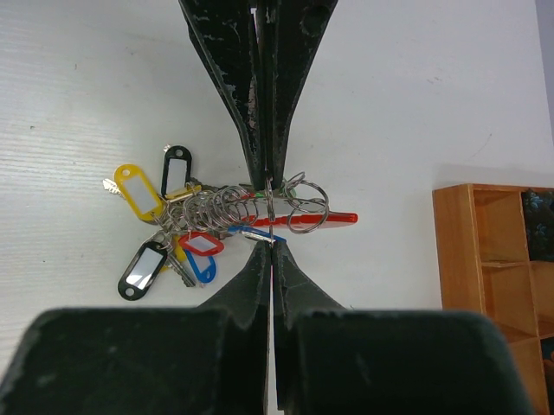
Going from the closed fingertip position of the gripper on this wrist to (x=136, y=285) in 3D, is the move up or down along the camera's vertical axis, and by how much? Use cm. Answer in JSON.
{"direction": "down", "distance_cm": 4.1}

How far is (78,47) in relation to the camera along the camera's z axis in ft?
0.861

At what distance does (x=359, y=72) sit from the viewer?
375mm

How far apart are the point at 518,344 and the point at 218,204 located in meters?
0.377

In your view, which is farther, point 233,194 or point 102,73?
point 102,73

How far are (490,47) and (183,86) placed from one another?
44.7 centimetres

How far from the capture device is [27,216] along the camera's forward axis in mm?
237

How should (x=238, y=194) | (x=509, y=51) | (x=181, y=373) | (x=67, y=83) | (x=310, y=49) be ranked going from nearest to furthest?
(x=181, y=373), (x=310, y=49), (x=238, y=194), (x=67, y=83), (x=509, y=51)

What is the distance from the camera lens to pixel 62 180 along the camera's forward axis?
0.248 metres

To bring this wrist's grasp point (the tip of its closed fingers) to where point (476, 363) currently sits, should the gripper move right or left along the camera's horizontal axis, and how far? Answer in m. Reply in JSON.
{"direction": "right", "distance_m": 0.020}

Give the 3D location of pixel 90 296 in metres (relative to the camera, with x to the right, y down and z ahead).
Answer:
(-0.137, 0.065, 0.246)

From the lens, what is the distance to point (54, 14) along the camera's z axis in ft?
0.849

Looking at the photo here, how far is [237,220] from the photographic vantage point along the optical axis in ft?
0.553

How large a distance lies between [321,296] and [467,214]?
326 mm

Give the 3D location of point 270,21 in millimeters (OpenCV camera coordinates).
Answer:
(-2, -52, 94)

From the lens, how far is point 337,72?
1.188 ft

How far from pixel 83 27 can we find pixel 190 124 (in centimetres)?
11.0

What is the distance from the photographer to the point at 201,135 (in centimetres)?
29.4

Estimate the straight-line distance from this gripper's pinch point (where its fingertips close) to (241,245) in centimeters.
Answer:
15.1

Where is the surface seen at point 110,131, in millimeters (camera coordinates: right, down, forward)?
(-131, -61, 265)

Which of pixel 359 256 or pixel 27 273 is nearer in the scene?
pixel 27 273

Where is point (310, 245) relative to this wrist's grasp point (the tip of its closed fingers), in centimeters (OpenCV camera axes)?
(3.4, 1.9, 17.4)

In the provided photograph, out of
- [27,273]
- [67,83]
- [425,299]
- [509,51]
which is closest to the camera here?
[27,273]

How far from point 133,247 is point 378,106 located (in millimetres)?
294

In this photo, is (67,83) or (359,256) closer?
(67,83)

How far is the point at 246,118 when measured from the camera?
11.9cm

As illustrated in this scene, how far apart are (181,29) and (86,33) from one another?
76 millimetres
